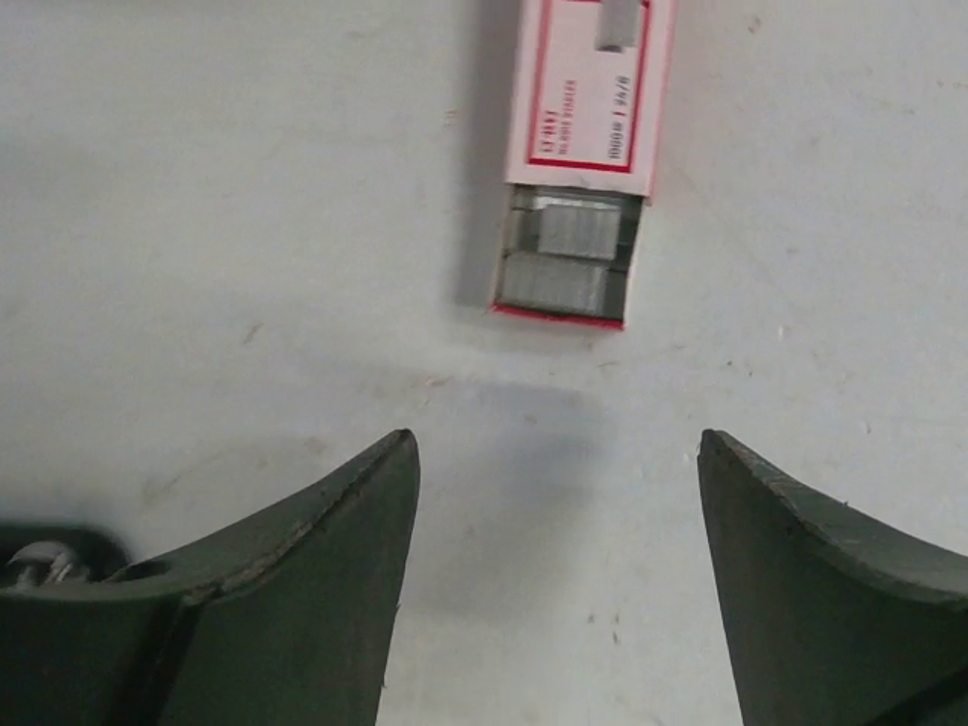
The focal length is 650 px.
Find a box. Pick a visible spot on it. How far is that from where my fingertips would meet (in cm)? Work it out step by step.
Where the fingertips would meet: pixel (557, 442), depth ≈ 14.9 cm
Box: pixel (595, 44), depth ≈ 16.1 cm
Forward = object depth − fingertip depth = 16.1 − 14.9 = 1.2 cm
Right of the fingertips ≈ 0.9 cm
Down from the fingertips ≈ -9.8 cm
Straight-line distance = √(forward² + right² + down²) = √(1.2² + 0.9² + (-9.8)²) = 9.9 cm
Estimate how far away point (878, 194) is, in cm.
17.1
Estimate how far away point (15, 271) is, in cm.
19.3
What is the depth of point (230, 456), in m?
0.189
